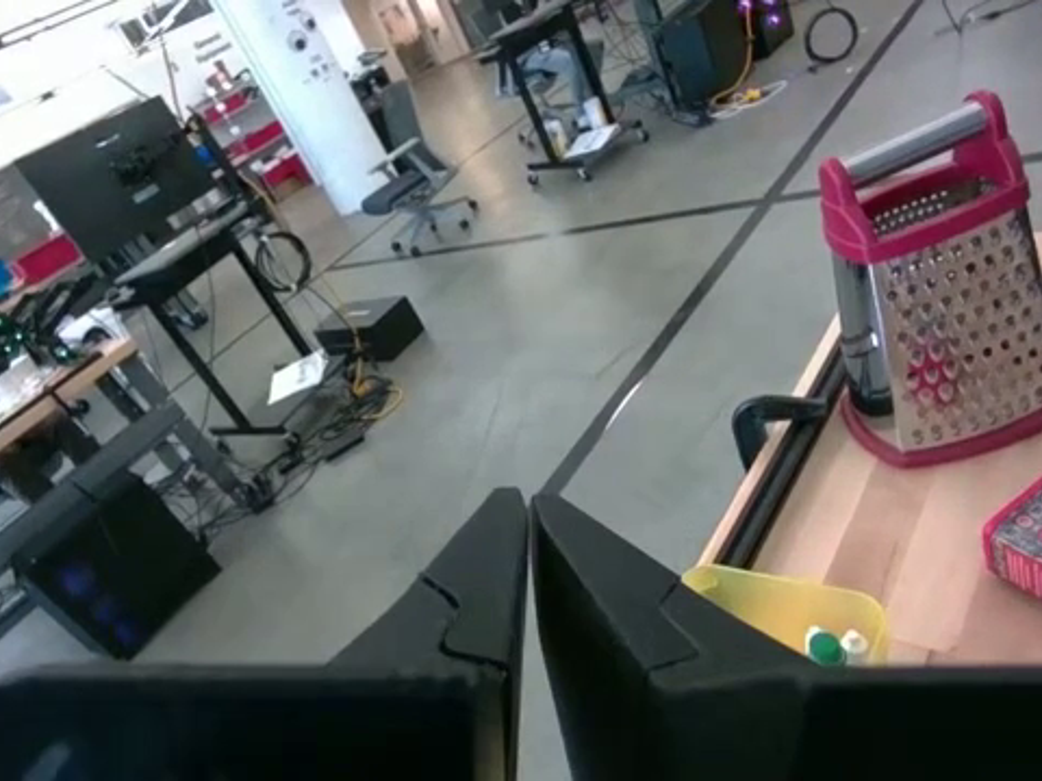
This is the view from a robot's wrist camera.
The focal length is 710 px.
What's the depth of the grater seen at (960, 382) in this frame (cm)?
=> About 51.1cm
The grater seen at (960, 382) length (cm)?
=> About 24.4cm
